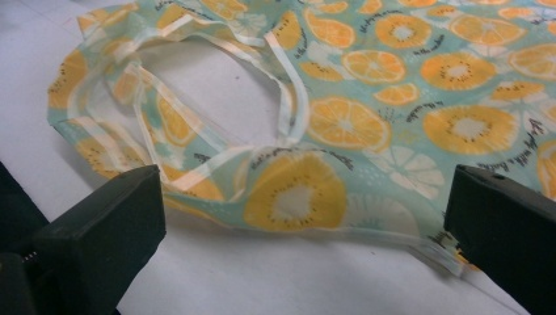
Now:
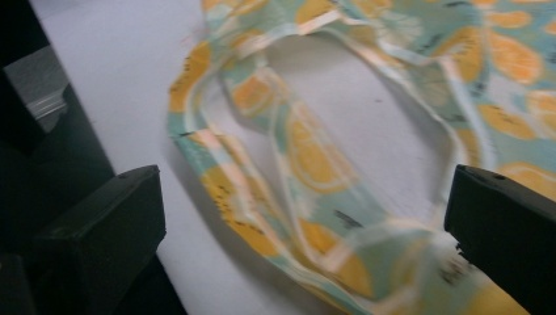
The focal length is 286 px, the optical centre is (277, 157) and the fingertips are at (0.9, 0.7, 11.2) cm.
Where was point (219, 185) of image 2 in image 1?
[91, 148]
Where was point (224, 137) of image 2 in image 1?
[106, 123]
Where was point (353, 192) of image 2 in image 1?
[201, 135]
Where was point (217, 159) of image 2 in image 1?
[91, 132]
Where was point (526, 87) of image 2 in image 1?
[344, 50]
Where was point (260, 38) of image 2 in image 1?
[129, 44]
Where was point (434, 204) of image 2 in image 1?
[276, 138]
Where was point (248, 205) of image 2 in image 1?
[119, 160]
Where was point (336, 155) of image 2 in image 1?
[187, 113]
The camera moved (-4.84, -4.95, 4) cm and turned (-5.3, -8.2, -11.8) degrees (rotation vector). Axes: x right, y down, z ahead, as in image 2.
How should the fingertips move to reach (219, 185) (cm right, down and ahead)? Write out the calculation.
In image 1: (91, 148)
Lens distortion: small
With the camera's turn undone = (91, 148) rotated by (5.3, 8.2, 11.8) degrees = (150, 92)
Parallax in y = 92 - 185 = -93 px
Pixels from centre = 92 - 157 = -65 px
Depth = (focal length * move down - pixels from centre * move ahead) / parallax = (286 * (-4.95) - (-65) * 4) / (-93) = (-1415.7 - (-260)) / (-93) = -1155.7 / (-93) = 12.4 cm
Right of the camera = (x - centre x) * depth / focal length = (219 - 277) * 12.4 / 286 = -2.5 cm
Down from the camera = (y - centre y) * depth / focal length = (185 - 157) * 12.4 / 286 = 1.2 cm
From the fingertips = (right, down, depth) - fingertips = (-2.5, 1.2, 12.4) - (0.9, 0.7, 11.2) = (-3.4, 0.5, 1.2) cm
Would closing now pinch that exact spot? maybe
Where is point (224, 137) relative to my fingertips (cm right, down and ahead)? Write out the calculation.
In image 1: (106, 123)
Lens distortion: small
With the camera's turn undone = (106, 123) rotated by (5.3, 8.2, 11.8) degrees = (167, 70)
Parallax in y = 70 - 137 = -67 px
Pixels from centre = 70 - 157 = -87 px
Depth = (focal length * move down - pixels from centre * move ahead) / parallax = (286 * (-4.95) - (-87) * 4) / (-67) = (-1415.7 - (-348)) / (-67) = -1067.7 / (-67) = 15.9 cm
Right of the camera = (x - centre x) * depth / focal length = (224 - 277) * 15.9 / 286 = -2.9 cm
Down from the camera = (y - centre y) * depth / focal length = (137 - 157) * 15.9 / 286 = -1.1 cm
From the fingertips = (right, down, depth) - fingertips = (-2.9, -1.1, 15.9) - (0.9, 0.7, 11.2) = (-3.8, -1.8, 4.7) cm
Would closing now pinch that exact spot? no
